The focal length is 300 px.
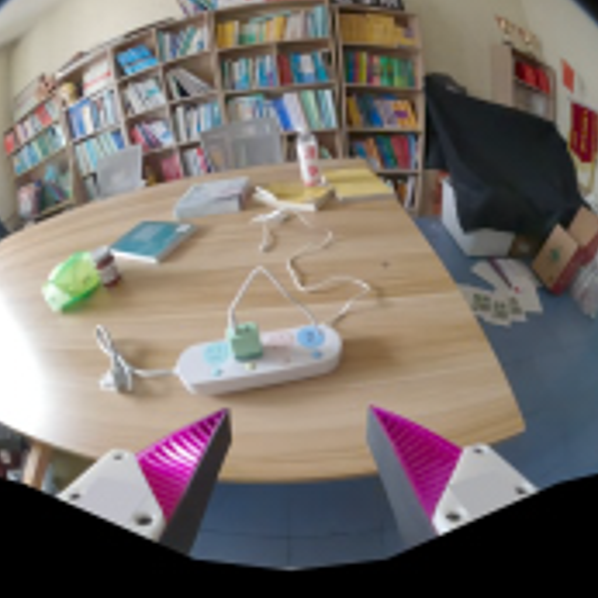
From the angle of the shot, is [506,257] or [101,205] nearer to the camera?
[101,205]

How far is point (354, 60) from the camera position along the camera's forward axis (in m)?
1.581

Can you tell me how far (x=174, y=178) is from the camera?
212.3 cm

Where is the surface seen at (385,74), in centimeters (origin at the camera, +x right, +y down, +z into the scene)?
(63.0, -159.7, 163.7)

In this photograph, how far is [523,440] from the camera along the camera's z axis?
847 mm

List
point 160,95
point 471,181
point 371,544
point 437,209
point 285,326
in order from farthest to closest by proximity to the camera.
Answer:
point 437,209 → point 160,95 → point 471,181 → point 371,544 → point 285,326

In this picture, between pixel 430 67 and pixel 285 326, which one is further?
pixel 430 67

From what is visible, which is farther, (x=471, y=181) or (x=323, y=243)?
(x=471, y=181)

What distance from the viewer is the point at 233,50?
1.505 metres

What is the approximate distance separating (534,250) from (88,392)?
247.9 centimetres

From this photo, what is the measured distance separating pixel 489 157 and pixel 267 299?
6.336 ft

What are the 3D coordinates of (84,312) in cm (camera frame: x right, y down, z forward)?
(-49.4, 3.3, 56.9)

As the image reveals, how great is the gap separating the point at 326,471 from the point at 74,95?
300.1cm

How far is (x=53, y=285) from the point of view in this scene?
21.37 inches

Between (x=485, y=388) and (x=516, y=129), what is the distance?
89.75 inches

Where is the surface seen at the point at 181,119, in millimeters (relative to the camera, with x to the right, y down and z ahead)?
(-858, -1326, 1816)

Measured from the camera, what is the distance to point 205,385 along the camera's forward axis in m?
0.381

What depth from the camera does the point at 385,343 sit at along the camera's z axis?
0.446 m

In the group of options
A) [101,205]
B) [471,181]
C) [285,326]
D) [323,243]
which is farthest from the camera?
[471,181]

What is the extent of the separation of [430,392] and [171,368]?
390 millimetres

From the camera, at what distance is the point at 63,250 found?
2.876 ft

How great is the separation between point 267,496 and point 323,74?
2.386 m

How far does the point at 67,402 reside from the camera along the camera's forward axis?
0.385m
